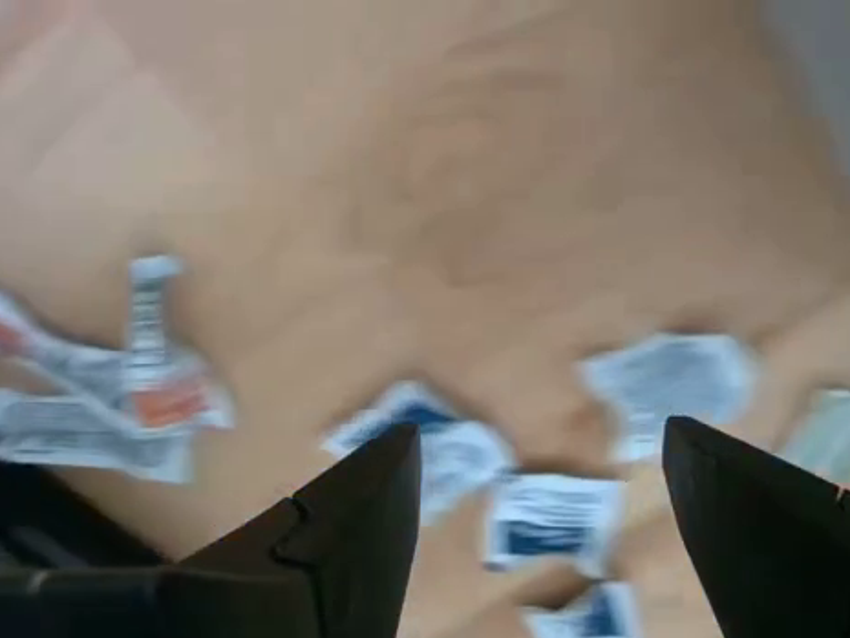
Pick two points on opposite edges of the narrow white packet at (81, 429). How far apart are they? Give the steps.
Actual size ≈ 1.8 cm
Opposite edges: (77, 465), (85, 405)
Apparent size = √((85 - 77)² + (465 - 405)²) = 61 px
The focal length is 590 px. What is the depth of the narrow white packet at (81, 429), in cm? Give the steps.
Distance = focal length · actual size / apparent size = 590 · 1.8 / 61 = 17.4 cm
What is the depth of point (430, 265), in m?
0.175
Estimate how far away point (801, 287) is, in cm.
18.9
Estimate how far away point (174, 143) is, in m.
0.154
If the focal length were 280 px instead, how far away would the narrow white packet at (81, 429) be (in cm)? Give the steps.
Distance = focal length · actual size / apparent size = 280 · 1.8 / 61 = 8.3 cm
